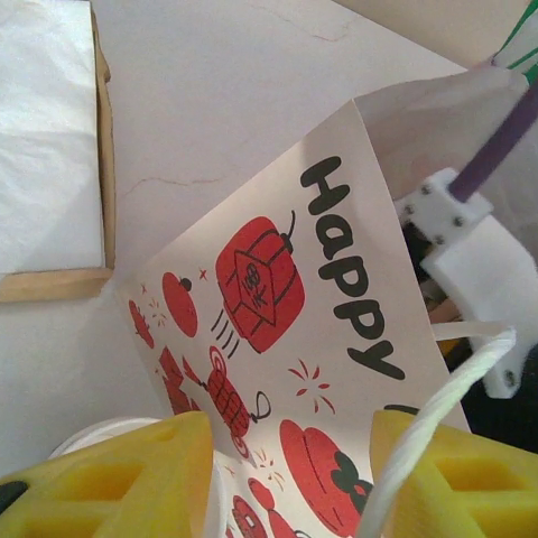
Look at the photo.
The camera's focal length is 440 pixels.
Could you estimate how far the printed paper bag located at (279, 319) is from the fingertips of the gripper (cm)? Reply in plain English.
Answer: 7.0 centimetres, roughly.
